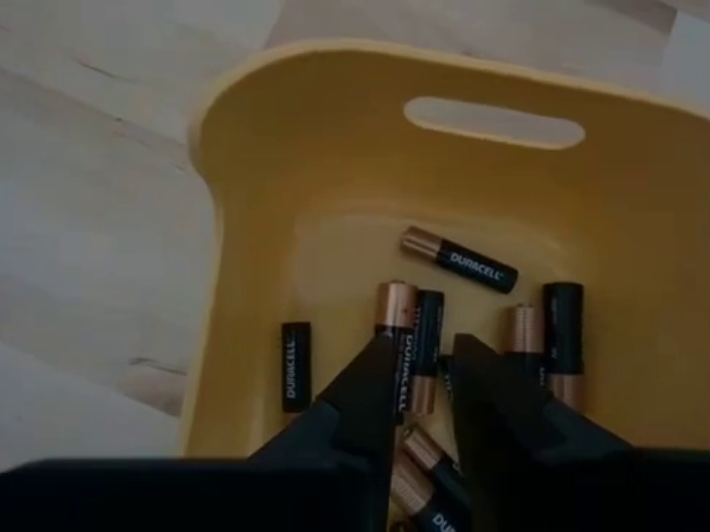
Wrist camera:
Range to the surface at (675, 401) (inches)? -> 5.4
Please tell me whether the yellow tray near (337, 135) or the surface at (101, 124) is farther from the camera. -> surface at (101, 124)
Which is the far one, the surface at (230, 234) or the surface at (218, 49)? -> surface at (218, 49)
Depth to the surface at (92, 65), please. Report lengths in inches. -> 7.6
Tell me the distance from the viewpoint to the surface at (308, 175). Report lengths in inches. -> 6.5
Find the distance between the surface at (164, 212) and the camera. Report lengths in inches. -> 7.3
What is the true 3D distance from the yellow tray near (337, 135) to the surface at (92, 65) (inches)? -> 4.6
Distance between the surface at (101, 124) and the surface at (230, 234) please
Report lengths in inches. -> 3.8
